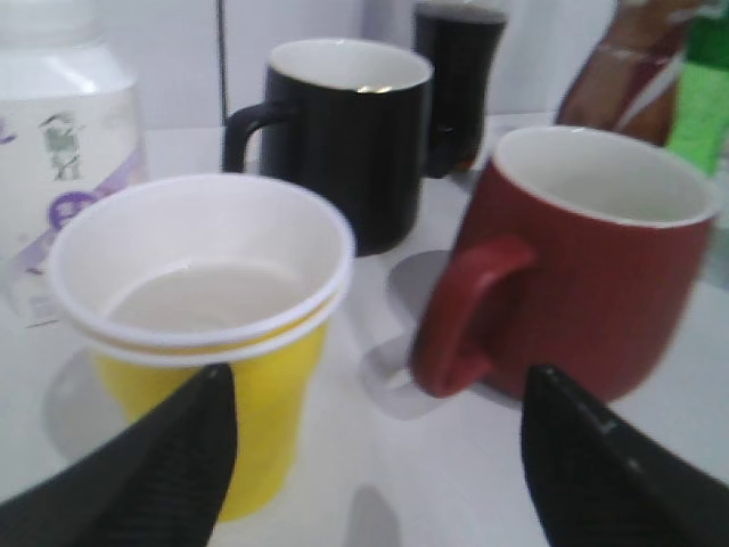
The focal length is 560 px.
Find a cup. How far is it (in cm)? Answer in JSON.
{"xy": [206, 343], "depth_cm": 11.4}
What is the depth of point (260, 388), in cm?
12.9
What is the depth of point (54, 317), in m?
0.225
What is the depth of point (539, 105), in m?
0.504
